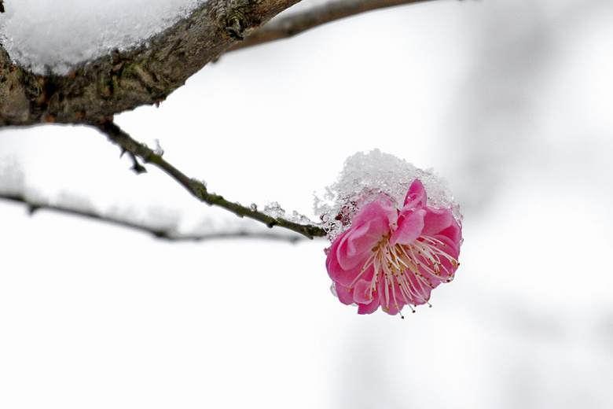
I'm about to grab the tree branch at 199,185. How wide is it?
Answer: 0.3 cm
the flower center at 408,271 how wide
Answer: 2.0 cm
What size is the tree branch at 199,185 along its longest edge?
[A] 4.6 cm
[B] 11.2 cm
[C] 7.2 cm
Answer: [A] 4.6 cm
